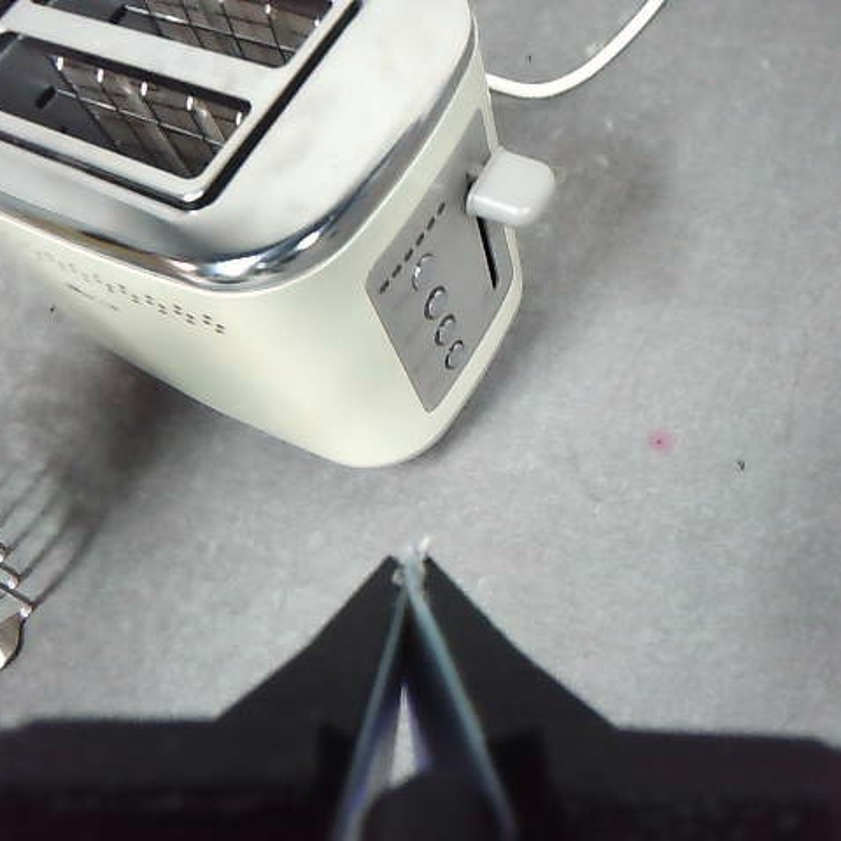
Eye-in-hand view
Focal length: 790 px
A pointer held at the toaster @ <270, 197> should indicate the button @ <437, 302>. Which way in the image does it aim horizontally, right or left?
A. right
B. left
A
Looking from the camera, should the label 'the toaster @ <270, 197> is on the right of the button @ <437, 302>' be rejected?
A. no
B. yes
B
